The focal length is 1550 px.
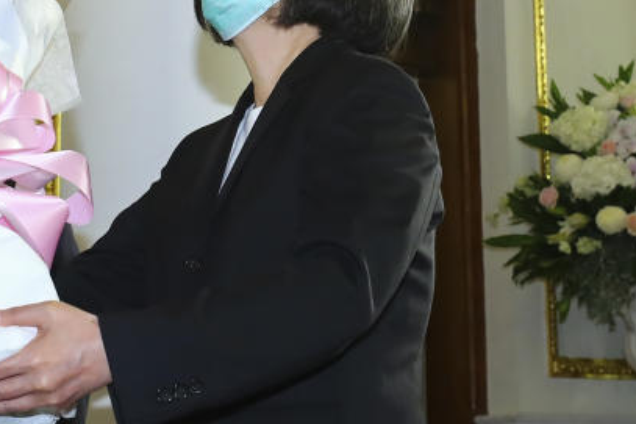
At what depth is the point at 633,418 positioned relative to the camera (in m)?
5.53

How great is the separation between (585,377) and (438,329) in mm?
582

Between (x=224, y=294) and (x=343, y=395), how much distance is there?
204mm

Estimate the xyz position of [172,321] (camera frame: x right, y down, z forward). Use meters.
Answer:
(-0.13, 0.10, 1.45)

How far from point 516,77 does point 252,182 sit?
4080mm

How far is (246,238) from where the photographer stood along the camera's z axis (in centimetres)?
167

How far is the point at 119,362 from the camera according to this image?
55.4 inches

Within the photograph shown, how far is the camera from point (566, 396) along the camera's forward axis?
18.2ft

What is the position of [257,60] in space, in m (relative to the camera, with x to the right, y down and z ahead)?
(-0.07, -0.19, 1.91)

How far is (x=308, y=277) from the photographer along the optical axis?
1484 millimetres

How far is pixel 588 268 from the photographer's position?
524cm

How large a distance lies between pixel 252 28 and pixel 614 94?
3.69 metres

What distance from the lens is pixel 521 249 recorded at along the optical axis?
5464 millimetres

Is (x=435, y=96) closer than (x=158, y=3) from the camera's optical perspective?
No

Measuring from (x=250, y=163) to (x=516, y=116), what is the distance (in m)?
4.02

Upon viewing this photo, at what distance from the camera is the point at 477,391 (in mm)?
5596

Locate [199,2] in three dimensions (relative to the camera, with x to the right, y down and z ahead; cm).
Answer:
(-15, -26, 194)

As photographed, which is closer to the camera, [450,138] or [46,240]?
[46,240]

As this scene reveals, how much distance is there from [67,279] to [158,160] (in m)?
1.02

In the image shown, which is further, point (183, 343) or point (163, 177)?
point (163, 177)

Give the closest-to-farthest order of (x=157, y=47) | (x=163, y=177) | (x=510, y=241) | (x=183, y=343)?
(x=183, y=343)
(x=163, y=177)
(x=157, y=47)
(x=510, y=241)

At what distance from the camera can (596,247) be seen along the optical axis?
5.20 metres

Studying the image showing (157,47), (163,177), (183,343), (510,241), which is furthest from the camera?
(510,241)
